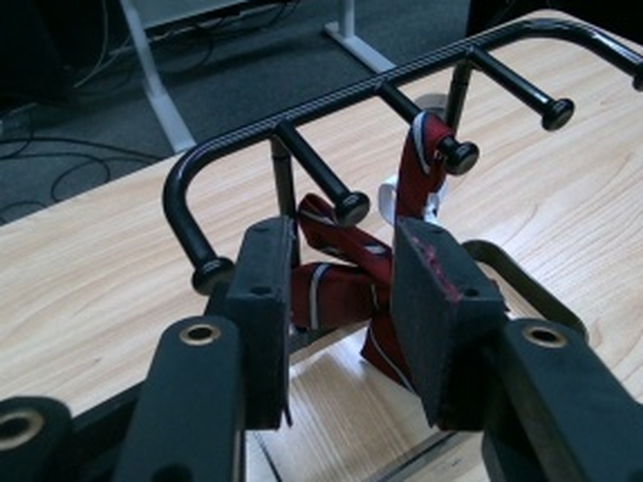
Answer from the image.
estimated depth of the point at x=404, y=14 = 192.6 centimetres
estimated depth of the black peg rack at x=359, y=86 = 18.8 centimetres
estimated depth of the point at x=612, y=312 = 33.5 centimetres
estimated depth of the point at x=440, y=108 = 49.0 centimetres
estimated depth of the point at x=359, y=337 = 32.0 centimetres
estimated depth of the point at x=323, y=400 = 29.3 centimetres
